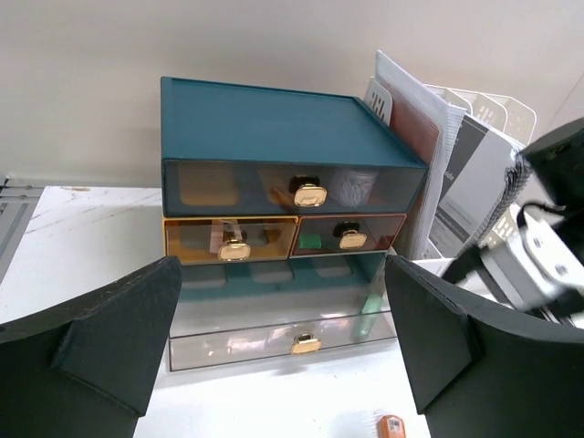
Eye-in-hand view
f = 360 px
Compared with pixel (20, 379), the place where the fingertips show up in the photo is higher.
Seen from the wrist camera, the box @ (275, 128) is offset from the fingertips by 2 centimeters to the left.
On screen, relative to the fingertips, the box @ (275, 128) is higher.
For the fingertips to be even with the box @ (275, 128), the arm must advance 30 centimeters.
